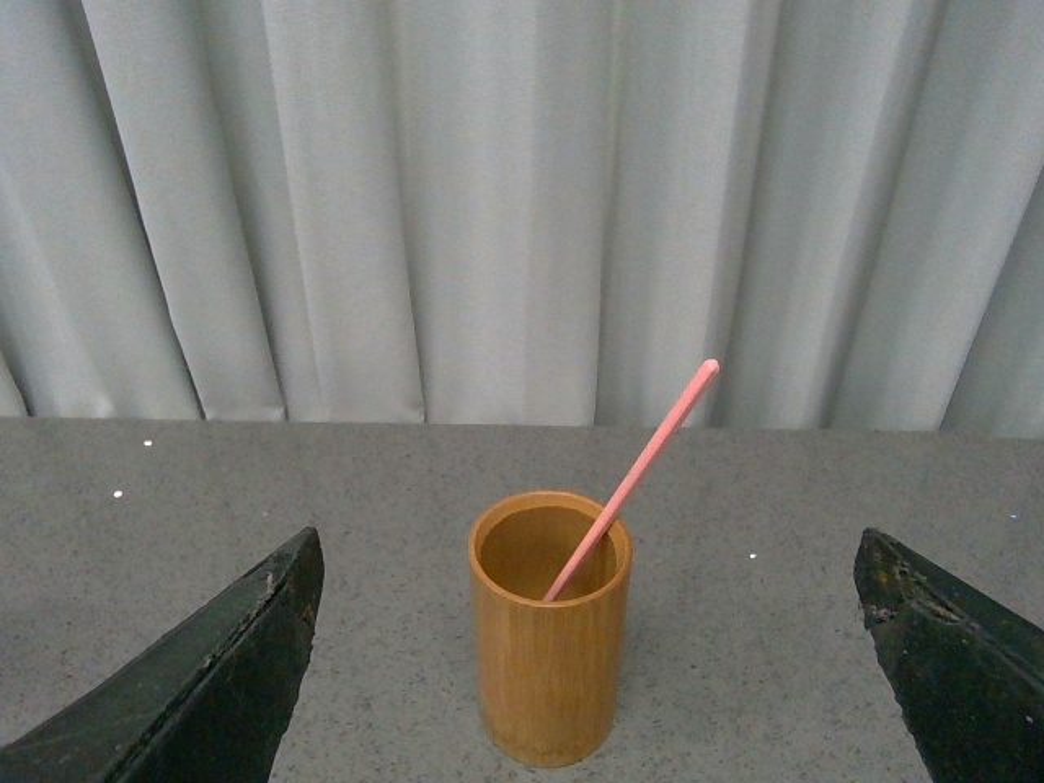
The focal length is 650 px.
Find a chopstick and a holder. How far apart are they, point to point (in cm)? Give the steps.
Chopstick: at (632, 480), depth ≈ 31.7 cm
Holder: at (552, 653), depth ≈ 30.3 cm
Gap in the image plane ≈ 8.9 cm
Depth gap = 31.7 − 30.3 = 1.4 cm
Straight-line distance = √(gap in the image plane² + depth gap²) = √(8.9² + 1.4²) = 9.0 cm
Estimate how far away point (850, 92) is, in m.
0.520
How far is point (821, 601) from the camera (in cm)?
45.1
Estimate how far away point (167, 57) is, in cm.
47.7
